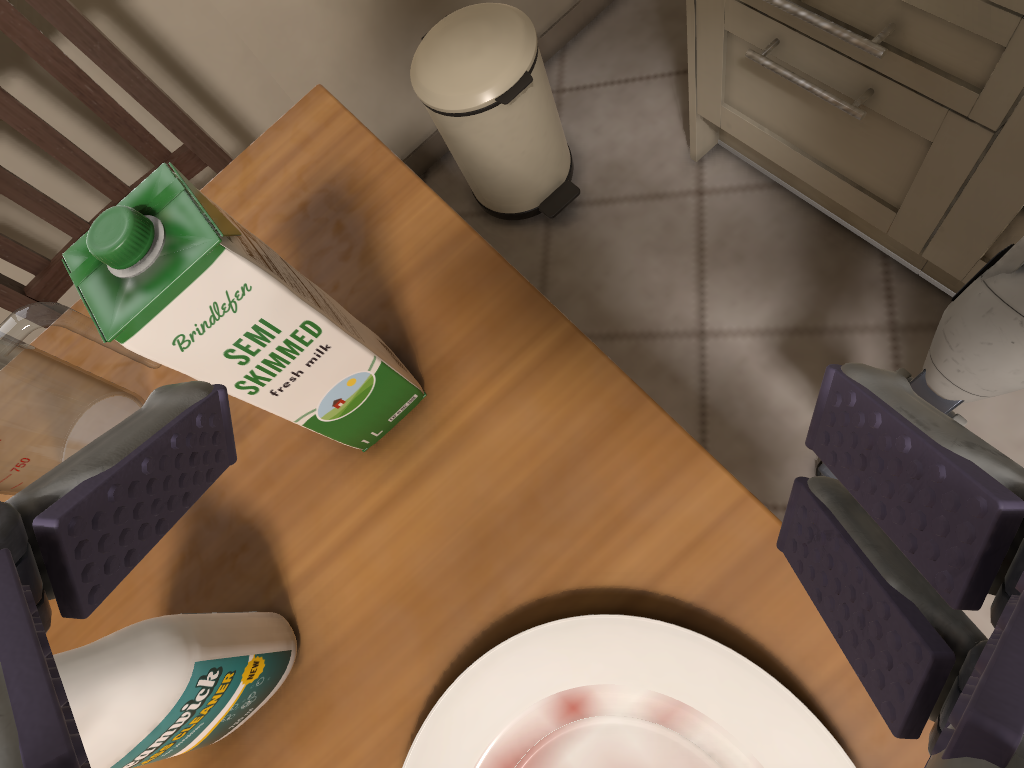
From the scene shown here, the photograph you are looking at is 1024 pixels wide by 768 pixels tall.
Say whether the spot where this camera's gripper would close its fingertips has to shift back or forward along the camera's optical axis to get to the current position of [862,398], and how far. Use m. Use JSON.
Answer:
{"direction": "back", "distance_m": 0.022}

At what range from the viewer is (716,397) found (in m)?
1.157

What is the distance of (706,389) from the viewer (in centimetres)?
116.8

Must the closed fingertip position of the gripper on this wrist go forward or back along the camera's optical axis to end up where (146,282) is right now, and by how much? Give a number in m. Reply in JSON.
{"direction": "forward", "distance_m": 0.138}

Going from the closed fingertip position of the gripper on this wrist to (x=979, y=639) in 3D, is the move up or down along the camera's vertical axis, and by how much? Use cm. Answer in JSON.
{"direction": "down", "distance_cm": 2.6}

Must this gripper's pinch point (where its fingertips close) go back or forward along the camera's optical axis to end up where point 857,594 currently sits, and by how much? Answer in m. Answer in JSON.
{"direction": "back", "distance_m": 0.024}

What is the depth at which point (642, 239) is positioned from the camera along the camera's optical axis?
4.301 ft

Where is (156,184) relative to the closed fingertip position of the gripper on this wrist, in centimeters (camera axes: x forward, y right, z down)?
(15.7, -16.8, -10.6)

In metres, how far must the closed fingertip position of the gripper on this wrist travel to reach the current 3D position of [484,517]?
0.302

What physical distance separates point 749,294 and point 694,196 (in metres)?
0.261

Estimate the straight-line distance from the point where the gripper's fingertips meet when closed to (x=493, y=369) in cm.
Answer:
32.6

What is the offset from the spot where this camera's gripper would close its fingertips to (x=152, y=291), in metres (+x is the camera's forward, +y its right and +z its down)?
(0.135, -0.157, -0.052)

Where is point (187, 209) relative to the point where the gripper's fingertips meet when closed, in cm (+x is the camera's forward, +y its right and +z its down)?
(14.5, -14.7, -9.1)

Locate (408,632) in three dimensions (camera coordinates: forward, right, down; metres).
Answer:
(0.409, -0.070, 0.167)

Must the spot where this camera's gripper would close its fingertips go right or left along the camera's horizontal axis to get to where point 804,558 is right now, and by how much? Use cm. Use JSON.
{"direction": "right", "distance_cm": 5.9}

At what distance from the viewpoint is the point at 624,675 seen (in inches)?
13.60

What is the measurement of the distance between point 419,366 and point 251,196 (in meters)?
0.273

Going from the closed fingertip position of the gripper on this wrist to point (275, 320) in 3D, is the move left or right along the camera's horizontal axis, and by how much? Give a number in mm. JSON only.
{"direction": "left", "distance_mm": 122}

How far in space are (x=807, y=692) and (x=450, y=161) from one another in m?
1.442

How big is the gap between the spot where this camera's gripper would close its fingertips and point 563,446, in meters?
0.294
